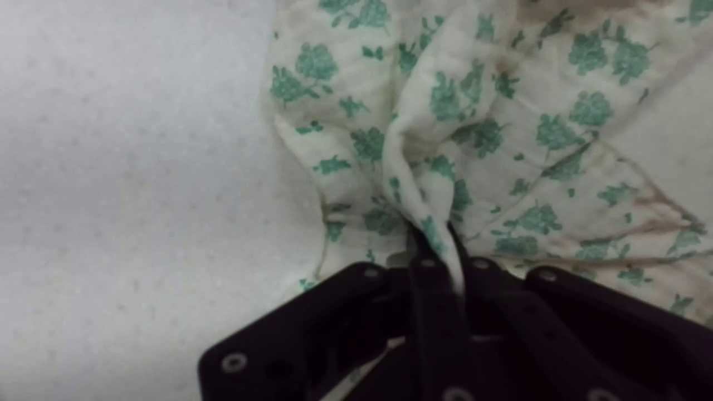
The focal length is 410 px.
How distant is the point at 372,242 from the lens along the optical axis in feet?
0.56

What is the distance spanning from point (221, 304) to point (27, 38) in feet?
0.42

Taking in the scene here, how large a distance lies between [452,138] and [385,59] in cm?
3.8

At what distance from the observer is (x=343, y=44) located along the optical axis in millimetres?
151

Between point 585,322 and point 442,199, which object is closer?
point 585,322

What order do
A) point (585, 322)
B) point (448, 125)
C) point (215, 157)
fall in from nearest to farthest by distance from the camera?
point (585, 322)
point (448, 125)
point (215, 157)

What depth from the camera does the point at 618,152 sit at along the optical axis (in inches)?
6.38

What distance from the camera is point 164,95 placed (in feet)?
0.53

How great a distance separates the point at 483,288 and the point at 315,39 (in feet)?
0.35

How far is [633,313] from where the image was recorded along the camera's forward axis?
10.4cm

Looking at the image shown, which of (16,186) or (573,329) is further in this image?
(16,186)

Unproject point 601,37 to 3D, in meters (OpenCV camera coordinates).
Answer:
(0.088, -0.060, 0.148)

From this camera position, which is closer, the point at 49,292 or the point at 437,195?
the point at 437,195

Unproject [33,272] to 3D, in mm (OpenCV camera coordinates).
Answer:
(-141, 30, 177)

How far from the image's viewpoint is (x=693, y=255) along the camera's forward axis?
0.17 m

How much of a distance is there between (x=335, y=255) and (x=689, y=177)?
14.8 centimetres

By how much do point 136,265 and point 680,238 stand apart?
228mm

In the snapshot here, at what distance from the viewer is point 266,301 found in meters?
0.18

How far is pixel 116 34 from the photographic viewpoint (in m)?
0.16

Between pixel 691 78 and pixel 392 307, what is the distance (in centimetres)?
14.8

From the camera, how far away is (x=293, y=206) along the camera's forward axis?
0.561ft

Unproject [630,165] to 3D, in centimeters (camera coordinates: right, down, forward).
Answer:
(10.8, -1.5, 16.3)

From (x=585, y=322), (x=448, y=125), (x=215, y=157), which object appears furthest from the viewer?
(x=215, y=157)
